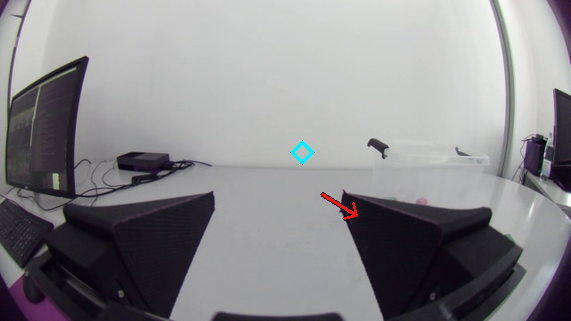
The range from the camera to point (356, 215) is 8.7 cm.
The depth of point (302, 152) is 79.5 cm.
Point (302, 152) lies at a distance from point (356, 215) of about 71.0 cm.
